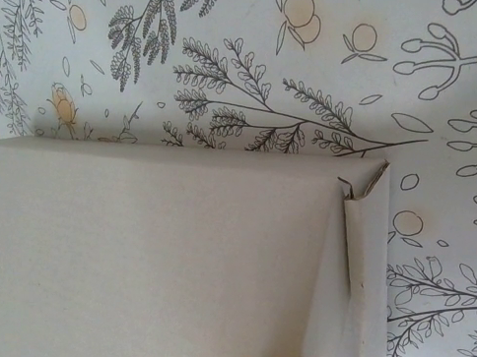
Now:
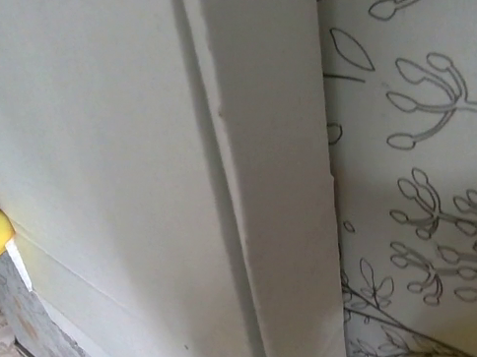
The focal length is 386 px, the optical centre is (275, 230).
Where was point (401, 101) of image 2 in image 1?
[459, 145]
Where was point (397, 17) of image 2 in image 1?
[440, 95]
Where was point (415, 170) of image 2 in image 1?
out of view
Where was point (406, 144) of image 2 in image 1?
[472, 171]
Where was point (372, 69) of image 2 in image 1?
[431, 131]
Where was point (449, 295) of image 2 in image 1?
out of view
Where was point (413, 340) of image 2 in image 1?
out of view
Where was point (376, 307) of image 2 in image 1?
out of view
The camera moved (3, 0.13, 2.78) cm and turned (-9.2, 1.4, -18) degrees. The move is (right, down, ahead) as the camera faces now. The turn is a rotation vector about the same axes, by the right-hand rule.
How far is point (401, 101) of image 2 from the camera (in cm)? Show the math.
Match in image 1: (459, 145)
Lens distortion: small
With the camera's turn undone = (459, 145) rotated by (9.2, -1.4, 18) degrees = (482, 142)
Parallax in x = 482 - 401 = 81 px
Pixels from centre = 482 - 275 = 207 px
Depth = (focal length * move right - pixels from centre * move ahead) / parallax = (386 * 3 - 207 * 2.78) / 81 = (1158 - 575.46) / 81 = 582.54 / 81 = 7.2 cm
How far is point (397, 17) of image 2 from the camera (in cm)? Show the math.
Match in image 1: (440, 95)
Lens distortion: small
With the camera's turn undone = (440, 95) rotated by (9.2, -1.4, 18) degrees = (484, 85)
Parallax in x = 484 - 397 = 87 px
Pixels from centre = 484 - 275 = 209 px
Depth = (focal length * move right - pixels from centre * move ahead) / parallax = (386 * 3 - 209 * 2.78) / 87 = (1158 - 581.02) / 87 = 576.98 / 87 = 6.6 cm
